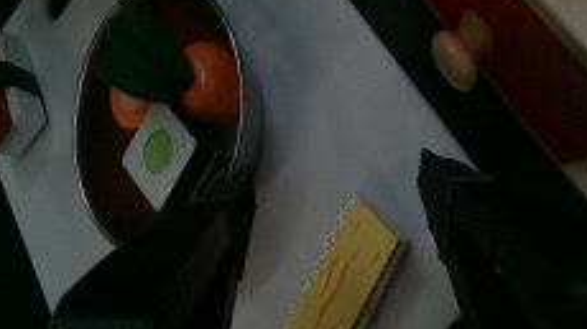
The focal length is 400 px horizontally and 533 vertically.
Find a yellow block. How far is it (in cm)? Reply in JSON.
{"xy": [345, 286], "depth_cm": 19.2}
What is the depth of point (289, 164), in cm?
23.9
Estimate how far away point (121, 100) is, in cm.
23.3
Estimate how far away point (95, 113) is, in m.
0.241
